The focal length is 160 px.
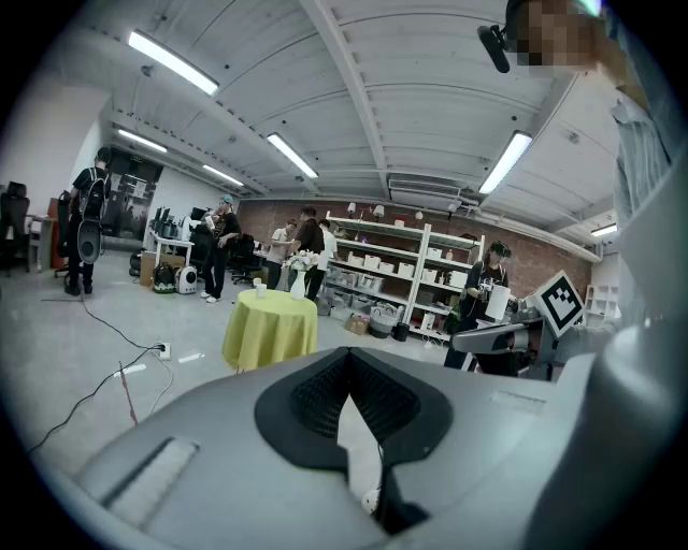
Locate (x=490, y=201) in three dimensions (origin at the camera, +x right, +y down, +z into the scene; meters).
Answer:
(2.751, -1.341, 2.322)

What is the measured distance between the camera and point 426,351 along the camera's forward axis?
2122mm

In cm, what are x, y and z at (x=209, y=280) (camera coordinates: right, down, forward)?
(-210.8, 14.0, 207.6)

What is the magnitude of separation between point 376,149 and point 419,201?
1.43 meters

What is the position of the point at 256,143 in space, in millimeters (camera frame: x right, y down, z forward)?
(-1603, -2318, 2247)

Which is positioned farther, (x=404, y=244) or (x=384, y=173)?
(x=404, y=244)

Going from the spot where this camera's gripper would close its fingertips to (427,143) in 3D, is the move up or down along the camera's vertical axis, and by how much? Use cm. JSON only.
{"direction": "up", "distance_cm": 183.3}

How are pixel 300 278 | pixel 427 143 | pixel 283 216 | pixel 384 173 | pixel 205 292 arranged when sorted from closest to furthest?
pixel 300 278
pixel 427 143
pixel 205 292
pixel 384 173
pixel 283 216

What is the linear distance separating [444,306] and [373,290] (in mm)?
1271

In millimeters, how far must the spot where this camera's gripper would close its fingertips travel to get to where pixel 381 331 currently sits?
2444

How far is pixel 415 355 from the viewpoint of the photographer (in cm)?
199.5

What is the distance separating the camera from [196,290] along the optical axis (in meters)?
2.11

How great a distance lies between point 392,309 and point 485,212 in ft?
8.57

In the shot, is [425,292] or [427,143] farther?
[425,292]

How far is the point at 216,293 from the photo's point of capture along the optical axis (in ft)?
6.76

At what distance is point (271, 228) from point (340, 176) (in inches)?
105.23

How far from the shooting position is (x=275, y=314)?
759 mm

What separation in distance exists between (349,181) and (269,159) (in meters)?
1.90

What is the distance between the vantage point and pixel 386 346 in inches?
83.69

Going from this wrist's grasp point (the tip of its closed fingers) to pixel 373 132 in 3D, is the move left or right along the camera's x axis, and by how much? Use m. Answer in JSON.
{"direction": "right", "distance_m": 0.353}

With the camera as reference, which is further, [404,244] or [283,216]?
[283,216]

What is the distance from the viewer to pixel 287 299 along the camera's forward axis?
3.462 ft

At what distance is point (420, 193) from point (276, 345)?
3160mm

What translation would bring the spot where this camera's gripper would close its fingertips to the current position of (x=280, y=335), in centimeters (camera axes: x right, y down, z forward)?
(-34.0, 27.2, 65.1)

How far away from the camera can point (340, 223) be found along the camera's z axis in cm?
348.9

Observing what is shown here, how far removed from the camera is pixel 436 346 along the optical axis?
2.31m

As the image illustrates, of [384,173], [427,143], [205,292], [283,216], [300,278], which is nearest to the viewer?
[300,278]
